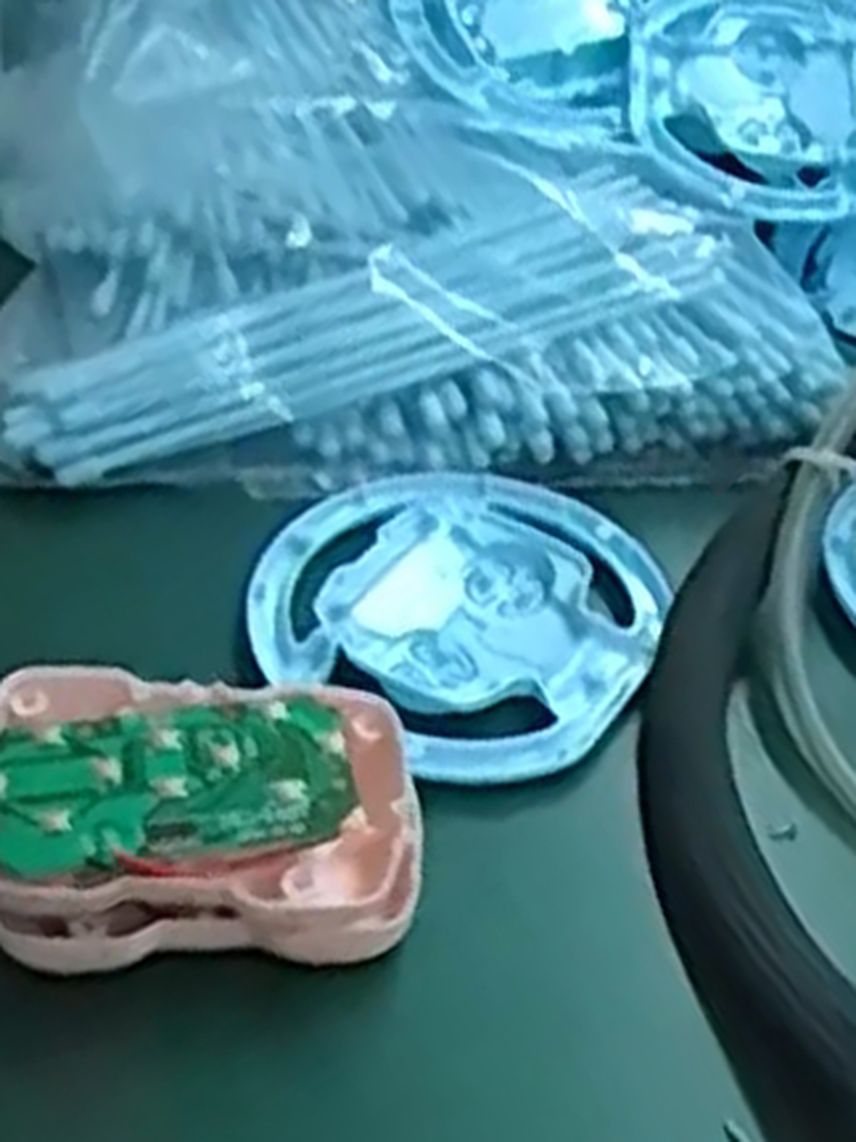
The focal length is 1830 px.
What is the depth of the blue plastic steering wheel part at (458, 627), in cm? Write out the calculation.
Edge pixels: (245, 627), (663, 627)
Physical span ≈ 10.7 cm
Span in the image = 663 − 245 = 418 px
Distance from the camera = focal length × physical span ÷ span in the image = 1830 × 10.7 ÷ 418 = 46.8 cm
